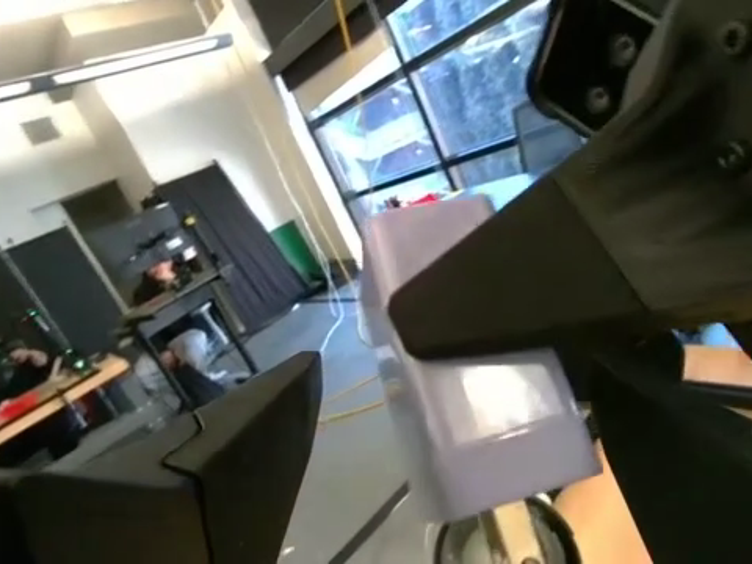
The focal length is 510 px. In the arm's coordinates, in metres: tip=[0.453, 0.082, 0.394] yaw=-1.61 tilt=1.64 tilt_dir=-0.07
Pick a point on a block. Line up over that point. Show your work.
Block: at (484, 398)
Spot straight below the gripper: (453, 375)
Error right in the image ≈ 0.005 m
Error up in the image ≈ -0.018 m
Image right, in the arm's axes = (cos(yaw), sin(yaw)) = (cos(-1.61), sin(-1.61)) = (-0.039, -0.999)
Image up, in the arm's axes = (-sin(yaw), cos(yaw)) = (0.999, -0.039)
Move = error right × image right + error up × image up = 0.005 × (-0.039, -0.999) + (-0.018) × (0.999, -0.039) = (-0.018, -0.004) m
Target = tip + move = (0.453, 0.082) + (-0.018, -0.004) = (0.435, 0.078) m
Distance to move = √((-0.018)² + (-0.004)²) = 0.018 m
Lined up to begin with (within 0.02 m)? 0.018 < 0.02, so yes
